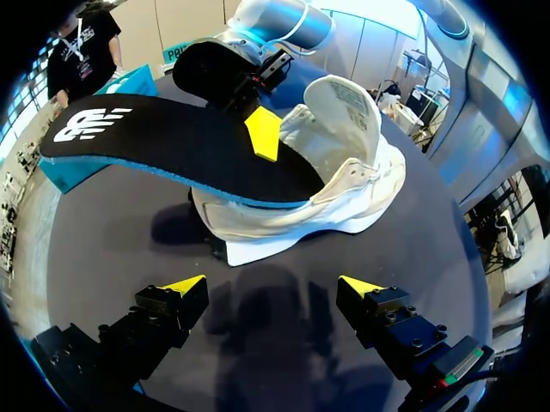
Is pixel 409,209 in excess of 22 in from the lens?
nope
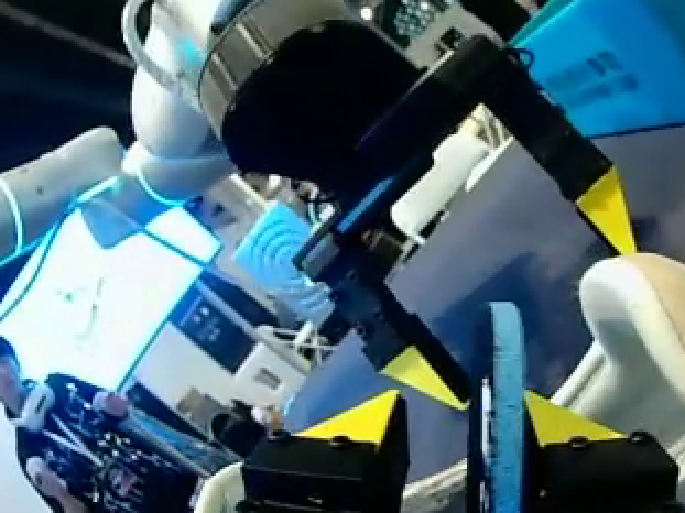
Is pixel 232,355 in excess of 300 in from the lens?
nope
